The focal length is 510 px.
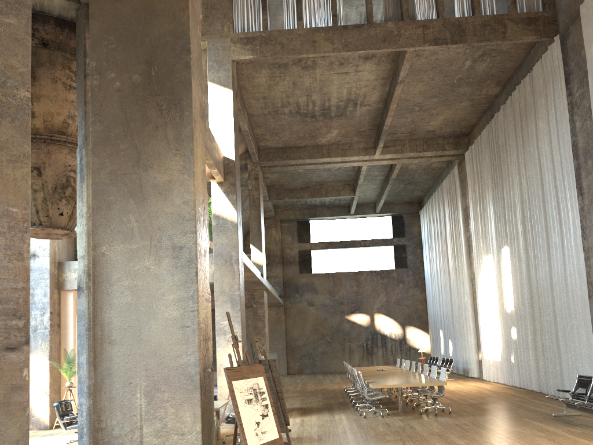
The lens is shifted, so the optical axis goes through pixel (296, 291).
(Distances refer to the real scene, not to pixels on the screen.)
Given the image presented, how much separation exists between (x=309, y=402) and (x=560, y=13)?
11.8 m

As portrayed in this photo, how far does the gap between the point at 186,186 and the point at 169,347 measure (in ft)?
5.41

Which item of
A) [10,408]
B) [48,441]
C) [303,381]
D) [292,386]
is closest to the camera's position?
[10,408]

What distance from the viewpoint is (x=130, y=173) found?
5270 mm

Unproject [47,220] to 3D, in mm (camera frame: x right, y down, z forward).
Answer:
(-3816, -1084, 7790)

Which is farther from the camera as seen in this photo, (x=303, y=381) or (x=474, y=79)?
(x=303, y=381)

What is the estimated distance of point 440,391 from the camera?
37.8 ft

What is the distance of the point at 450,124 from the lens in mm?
18466

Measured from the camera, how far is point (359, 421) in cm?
1096

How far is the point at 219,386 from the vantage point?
11.8 meters

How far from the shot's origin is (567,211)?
39.5 feet

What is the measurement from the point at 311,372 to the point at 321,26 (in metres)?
19.3

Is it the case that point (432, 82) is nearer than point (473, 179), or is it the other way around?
point (432, 82)

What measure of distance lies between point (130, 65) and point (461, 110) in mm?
14569

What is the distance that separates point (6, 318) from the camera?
4.48 m

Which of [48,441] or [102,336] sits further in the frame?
[48,441]

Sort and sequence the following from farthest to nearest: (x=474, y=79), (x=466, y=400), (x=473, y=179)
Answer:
(x=473, y=179) > (x=474, y=79) > (x=466, y=400)

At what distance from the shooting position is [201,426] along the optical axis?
499cm

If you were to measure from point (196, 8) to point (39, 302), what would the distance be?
8.90 metres

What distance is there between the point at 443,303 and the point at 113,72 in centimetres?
2080

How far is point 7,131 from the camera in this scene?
4.65m

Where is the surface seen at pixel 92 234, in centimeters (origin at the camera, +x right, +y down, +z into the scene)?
(-209, -58, 522)

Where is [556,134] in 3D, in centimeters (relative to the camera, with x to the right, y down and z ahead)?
(628, -379, 1229)
